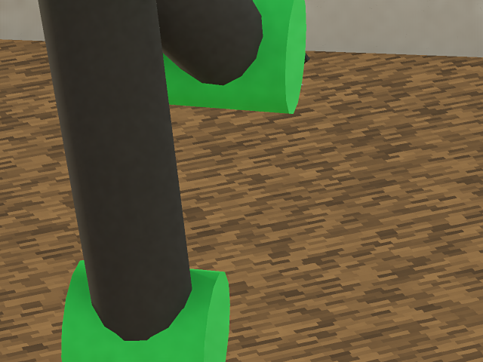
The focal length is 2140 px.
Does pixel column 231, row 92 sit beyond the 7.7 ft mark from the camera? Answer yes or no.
no
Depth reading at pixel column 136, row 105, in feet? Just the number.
3.8
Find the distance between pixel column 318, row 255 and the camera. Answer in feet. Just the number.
12.1
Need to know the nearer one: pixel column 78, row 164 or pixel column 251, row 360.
pixel column 78, row 164
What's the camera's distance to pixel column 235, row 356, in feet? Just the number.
11.1
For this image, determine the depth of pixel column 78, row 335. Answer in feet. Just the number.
4.2
